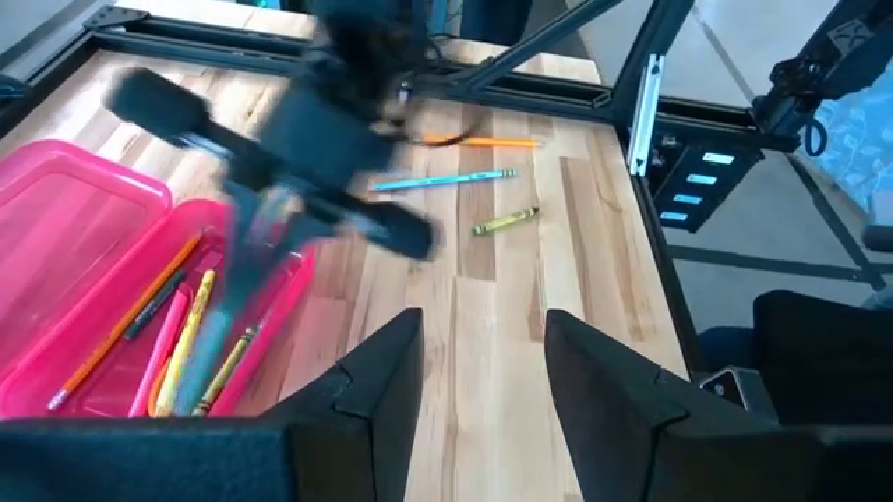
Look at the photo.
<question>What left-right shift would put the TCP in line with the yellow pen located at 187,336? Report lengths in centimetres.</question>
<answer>22.3 centimeters to the left</answer>
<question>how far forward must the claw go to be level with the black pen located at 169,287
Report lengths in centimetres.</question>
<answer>26.1 centimeters</answer>
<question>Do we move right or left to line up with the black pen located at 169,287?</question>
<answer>left</answer>
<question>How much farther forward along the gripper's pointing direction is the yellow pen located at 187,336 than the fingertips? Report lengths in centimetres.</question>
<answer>22.2 centimeters</answer>
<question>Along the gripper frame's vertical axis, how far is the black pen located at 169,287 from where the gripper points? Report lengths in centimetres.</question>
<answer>10.6 centimeters down</answer>
